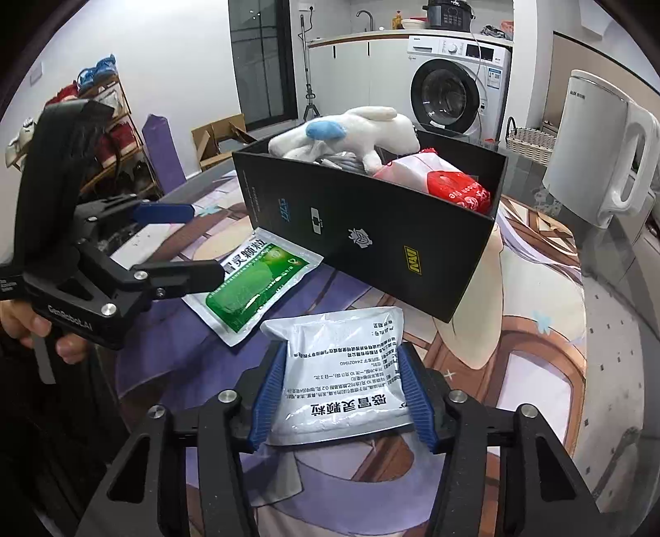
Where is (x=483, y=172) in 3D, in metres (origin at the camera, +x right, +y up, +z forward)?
(0.122, 0.080, 0.168)

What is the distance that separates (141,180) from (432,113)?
1625mm

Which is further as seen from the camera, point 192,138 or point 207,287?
point 192,138

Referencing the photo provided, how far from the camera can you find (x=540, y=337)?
0.391ft

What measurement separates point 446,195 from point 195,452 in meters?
0.184

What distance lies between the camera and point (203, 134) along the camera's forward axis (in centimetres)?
119.5

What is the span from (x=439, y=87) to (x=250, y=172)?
4.965 feet

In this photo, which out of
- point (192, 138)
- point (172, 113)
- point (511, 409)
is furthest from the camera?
point (192, 138)

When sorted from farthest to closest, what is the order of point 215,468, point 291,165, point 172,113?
point 172,113
point 291,165
point 215,468

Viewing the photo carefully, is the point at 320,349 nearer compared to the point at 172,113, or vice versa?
the point at 320,349

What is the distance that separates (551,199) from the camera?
0.857ft

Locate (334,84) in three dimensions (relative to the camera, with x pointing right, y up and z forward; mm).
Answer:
(18, 1587, 1755)

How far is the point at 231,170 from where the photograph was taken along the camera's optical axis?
342mm

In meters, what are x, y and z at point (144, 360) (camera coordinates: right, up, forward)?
(-0.127, -0.059, 0.129)

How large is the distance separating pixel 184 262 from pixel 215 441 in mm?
95

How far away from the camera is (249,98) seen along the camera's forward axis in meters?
1.815

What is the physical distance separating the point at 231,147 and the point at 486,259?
1.316 metres

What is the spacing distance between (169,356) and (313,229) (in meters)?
0.127

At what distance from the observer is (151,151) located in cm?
87.6

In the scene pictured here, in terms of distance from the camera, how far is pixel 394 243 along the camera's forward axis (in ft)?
0.421

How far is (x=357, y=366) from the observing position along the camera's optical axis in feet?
0.383

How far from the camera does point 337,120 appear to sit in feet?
0.498

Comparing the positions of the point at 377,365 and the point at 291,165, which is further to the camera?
the point at 291,165
